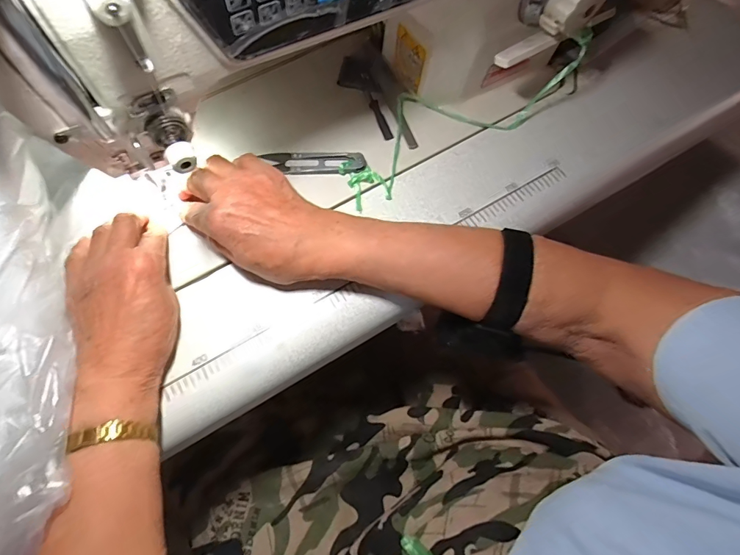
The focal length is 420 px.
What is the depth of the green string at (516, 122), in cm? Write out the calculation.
Edges: (350, 175), (592, 38)
Real size ~ 25.9 cm
Size in pixels = sqrt((592 - 350)**2 + (175 - 38)**2) = 278 px
Distance from the camera = focal length * real size / size in pixels = 420 * 25.9 / 278 = 39.1 cm
